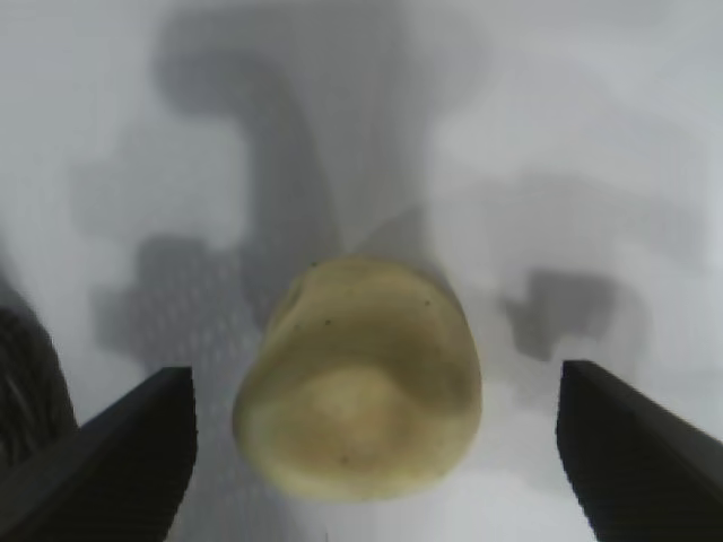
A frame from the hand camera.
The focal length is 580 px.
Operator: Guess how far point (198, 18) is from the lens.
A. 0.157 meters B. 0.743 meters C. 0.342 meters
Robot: A
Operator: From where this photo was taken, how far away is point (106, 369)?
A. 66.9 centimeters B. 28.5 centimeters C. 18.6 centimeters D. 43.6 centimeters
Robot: C
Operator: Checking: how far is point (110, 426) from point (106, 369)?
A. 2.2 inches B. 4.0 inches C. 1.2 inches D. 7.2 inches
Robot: B
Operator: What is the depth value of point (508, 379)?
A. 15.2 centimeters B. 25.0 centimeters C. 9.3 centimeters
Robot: A
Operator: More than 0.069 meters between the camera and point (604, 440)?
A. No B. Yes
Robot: B
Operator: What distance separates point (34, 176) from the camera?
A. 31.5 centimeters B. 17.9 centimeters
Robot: B
